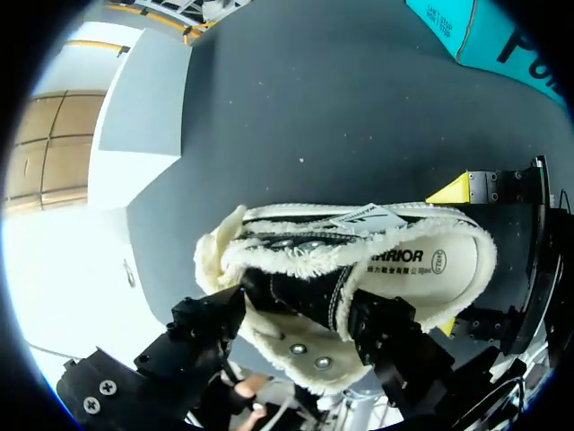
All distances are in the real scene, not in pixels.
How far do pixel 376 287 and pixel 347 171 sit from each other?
0.318 feet

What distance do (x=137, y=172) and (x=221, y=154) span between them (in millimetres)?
176

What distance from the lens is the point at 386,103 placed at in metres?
0.127

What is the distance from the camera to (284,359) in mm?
86

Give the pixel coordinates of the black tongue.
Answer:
[301,289]

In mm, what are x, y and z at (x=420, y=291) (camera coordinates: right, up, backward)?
(93, -52, -108)

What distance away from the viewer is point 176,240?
0.274m

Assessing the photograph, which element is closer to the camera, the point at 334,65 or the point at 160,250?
the point at 334,65

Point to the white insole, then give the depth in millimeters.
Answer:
(430, 266), 105 millimeters

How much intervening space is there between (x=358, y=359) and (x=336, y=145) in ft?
0.526

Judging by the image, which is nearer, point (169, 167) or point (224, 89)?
point (224, 89)

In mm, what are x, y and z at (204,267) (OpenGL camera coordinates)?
(-64, -34, -124)

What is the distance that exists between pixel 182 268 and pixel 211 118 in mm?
239

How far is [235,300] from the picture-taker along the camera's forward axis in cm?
9.2

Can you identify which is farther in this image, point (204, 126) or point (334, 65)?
point (204, 126)

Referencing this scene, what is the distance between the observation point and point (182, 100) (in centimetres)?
24.1

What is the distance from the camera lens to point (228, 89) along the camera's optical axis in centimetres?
19.9

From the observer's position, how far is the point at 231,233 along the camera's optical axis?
0.453ft

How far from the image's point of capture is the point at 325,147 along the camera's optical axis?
6.19 inches
